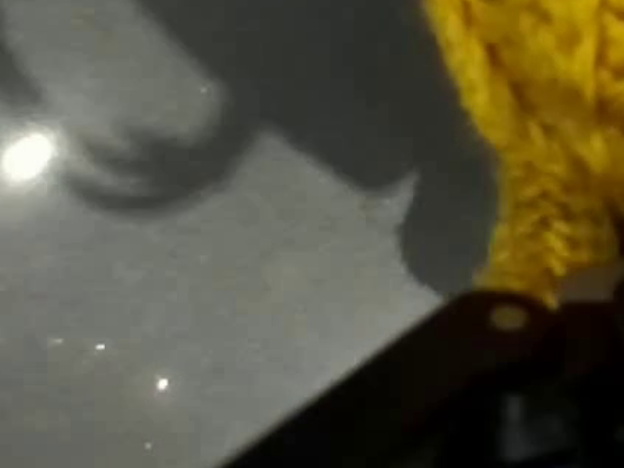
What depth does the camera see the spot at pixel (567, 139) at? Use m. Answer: roughly 0.141 meters
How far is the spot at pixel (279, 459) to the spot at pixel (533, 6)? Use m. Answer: roughly 0.068 meters
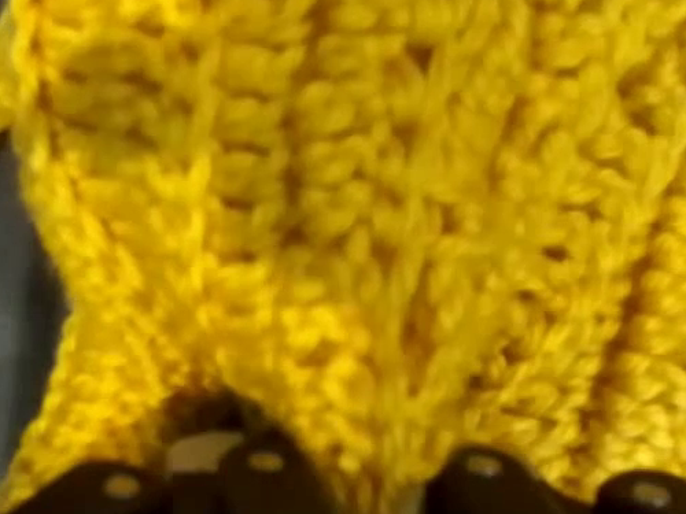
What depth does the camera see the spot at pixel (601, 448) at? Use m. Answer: roughly 0.151 meters
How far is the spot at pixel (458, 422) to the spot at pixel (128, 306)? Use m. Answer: roughly 0.046 meters
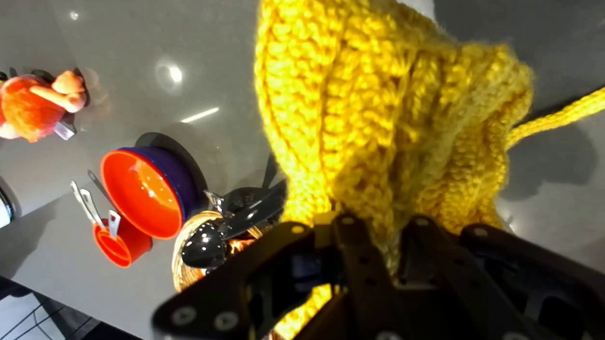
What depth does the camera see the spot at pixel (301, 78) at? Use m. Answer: roughly 0.136 meters
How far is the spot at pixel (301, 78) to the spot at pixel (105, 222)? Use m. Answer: roughly 0.577 meters
